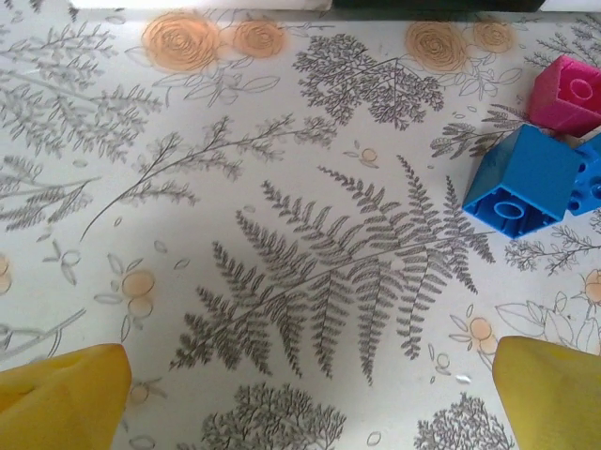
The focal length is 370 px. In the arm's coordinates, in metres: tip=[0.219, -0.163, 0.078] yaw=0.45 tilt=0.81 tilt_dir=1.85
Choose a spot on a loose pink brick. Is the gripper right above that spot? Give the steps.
Loose pink brick: pixel (568, 94)
Spot straight below the gripper: (283, 357)
Error right in the image ~ 0.150 m
Error up in the image ~ 0.132 m
Image right, in the arm's axes = (cos(yaw), sin(yaw)) = (cos(0.45), sin(0.45)) = (0.900, 0.435)
Image up, in the arm's axes = (-sin(yaw), cos(yaw)) = (-0.435, 0.900)
Move = error right * image right + error up * image up = 0.150 * (0.900, 0.435) + 0.132 * (-0.435, 0.900) = (0.078, 0.184) m
New position = tip + move = (0.219, -0.163) + (0.078, 0.184) = (0.297, 0.021) m
Length of the move = sqrt(0.078**2 + 0.184**2) = 0.200 m
Lined up (within 0.02 m)? 0.200 >= 0.02, so no
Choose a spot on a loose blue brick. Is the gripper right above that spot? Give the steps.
Loose blue brick: pixel (521, 183)
Spot straight below the gripper: (283, 357)
Error right in the image ~ 0.101 m
Error up in the image ~ 0.071 m
Image right, in the arm's axes = (cos(yaw), sin(yaw)) = (cos(0.45), sin(0.45)) = (0.900, 0.435)
Image up, in the arm's axes = (-sin(yaw), cos(yaw)) = (-0.435, 0.900)
Move = error right * image right + error up * image up = 0.101 * (0.900, 0.435) + 0.071 * (-0.435, 0.900) = (0.060, 0.108) m
New position = tip + move = (0.219, -0.163) + (0.060, 0.108) = (0.279, -0.055) m
Length of the move = sqrt(0.060**2 + 0.108**2) = 0.124 m
Lined up (within 0.02 m)? 0.124 >= 0.02, so no
